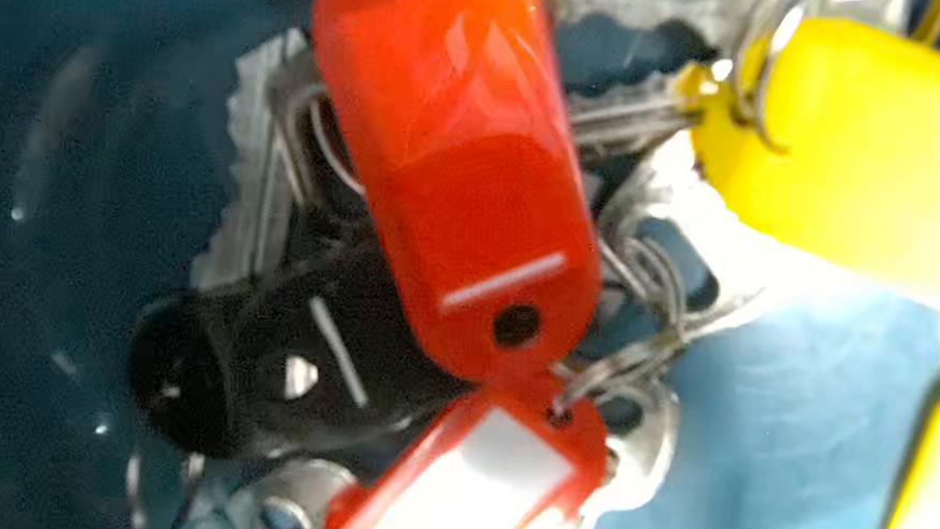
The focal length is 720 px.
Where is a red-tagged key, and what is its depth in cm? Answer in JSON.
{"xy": [432, 39], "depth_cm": 6.6}
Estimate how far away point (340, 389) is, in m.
0.08
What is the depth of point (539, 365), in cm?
8.0
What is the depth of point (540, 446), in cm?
8.3
